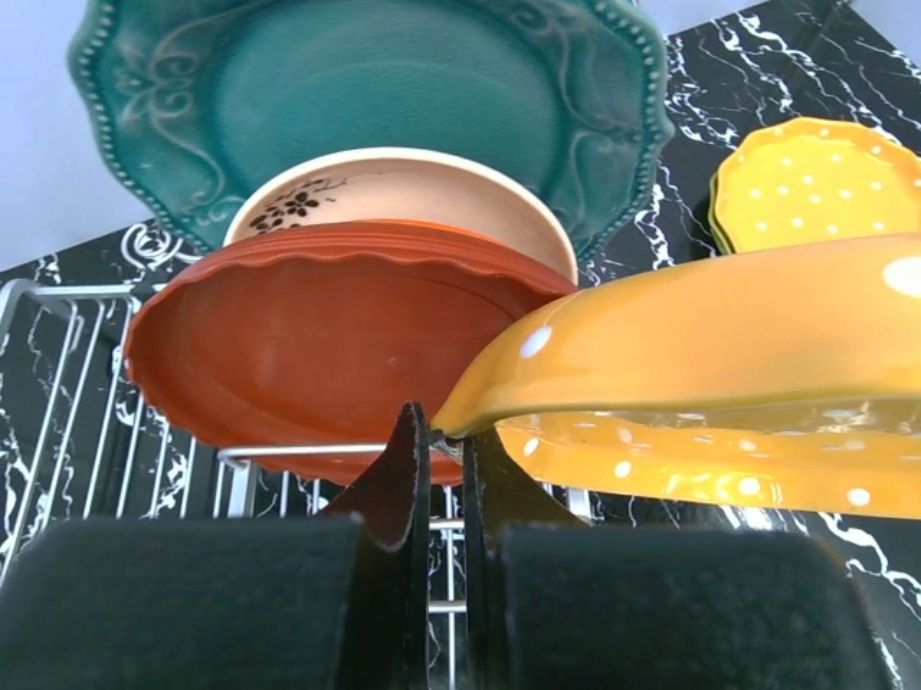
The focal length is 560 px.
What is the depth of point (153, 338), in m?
0.185
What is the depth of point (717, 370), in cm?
8.2
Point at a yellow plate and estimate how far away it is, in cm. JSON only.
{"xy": [803, 180], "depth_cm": 52.3}
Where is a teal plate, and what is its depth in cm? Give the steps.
Position in the image: (212, 94)
Endpoints: (95, 128), (672, 128)
Span in the image = 672 - 95 = 577 px
Actual span ≈ 20.0 cm
Depth = focal length · actual span / span in the image = 560 · 20.0 / 577 = 19.4 cm
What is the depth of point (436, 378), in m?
0.227
